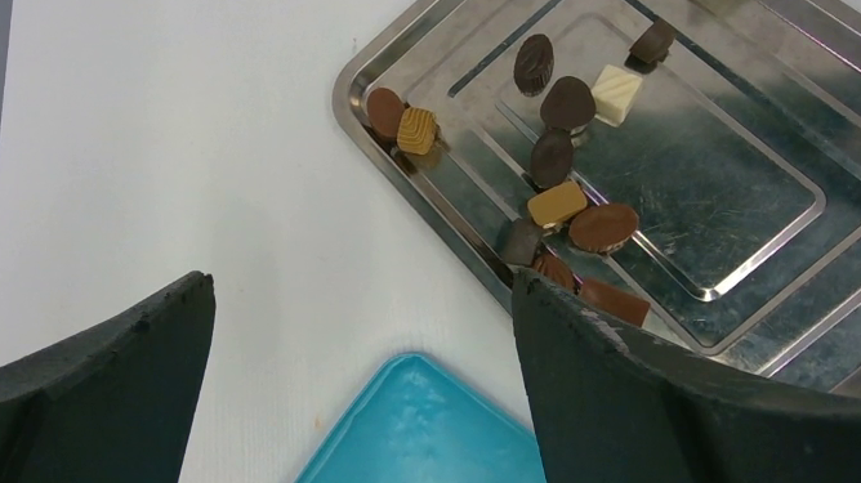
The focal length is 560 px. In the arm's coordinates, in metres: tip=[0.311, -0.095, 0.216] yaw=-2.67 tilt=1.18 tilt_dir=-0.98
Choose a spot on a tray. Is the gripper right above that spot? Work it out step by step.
Tray: at (752, 159)
Where the gripper would land: (458, 331)
Error right in the picture ≈ 0.172 m
Error up in the picture ≈ 0.091 m
Picture right, in the arm's axes = (cos(yaw), sin(yaw)) = (cos(-2.67), sin(-2.67)) = (-0.891, -0.454)
Picture up, in the arm's axes = (-sin(yaw), cos(yaw)) = (0.454, -0.891)
Move = error right × picture right + error up × picture up = 0.172 × (-0.891, -0.454) + 0.091 × (0.454, -0.891) = (-0.112, -0.159) m
Goal = tip + move = (0.311, -0.095) + (-0.112, -0.159) = (0.199, -0.254) m
Length of the move = √((-0.112)² + (-0.159)²) = 0.194 m
Lined up (within 0.02 m)? 0.194 ≥ 0.02, so no
